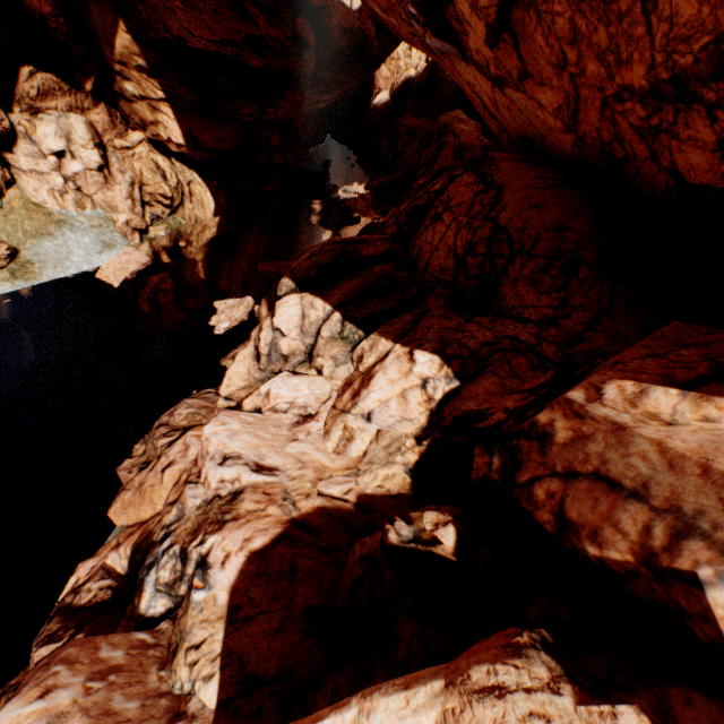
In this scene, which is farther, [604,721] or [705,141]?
[705,141]

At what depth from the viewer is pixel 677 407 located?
3.88 meters

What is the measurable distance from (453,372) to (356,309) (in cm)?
334

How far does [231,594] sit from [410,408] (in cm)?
443

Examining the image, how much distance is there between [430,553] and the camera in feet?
15.4

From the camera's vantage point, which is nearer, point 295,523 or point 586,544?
point 586,544

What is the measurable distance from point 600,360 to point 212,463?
22.9ft

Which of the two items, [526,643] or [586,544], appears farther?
[586,544]

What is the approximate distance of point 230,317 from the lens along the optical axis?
17562mm

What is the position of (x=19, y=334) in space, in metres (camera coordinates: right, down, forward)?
(-14.25, -1.15, 15.07)

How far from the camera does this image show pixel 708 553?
105 inches

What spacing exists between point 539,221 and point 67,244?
23.2 metres

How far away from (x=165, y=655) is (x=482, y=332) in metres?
7.50

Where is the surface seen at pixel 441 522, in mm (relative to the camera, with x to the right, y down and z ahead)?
(1136, 2280, 5156)

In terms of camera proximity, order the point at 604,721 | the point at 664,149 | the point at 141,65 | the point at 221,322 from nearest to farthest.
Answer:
the point at 604,721 < the point at 664,149 < the point at 221,322 < the point at 141,65

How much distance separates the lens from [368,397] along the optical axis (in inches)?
310

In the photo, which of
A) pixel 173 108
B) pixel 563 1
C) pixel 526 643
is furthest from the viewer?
pixel 173 108

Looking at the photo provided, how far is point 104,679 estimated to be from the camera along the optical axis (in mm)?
4258

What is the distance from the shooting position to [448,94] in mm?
39625

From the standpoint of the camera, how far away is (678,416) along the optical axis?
382 cm

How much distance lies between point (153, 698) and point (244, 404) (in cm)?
596

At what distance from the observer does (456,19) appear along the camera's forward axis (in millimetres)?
9383

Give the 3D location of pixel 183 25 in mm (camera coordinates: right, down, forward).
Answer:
(-9559, -18056, 19422)
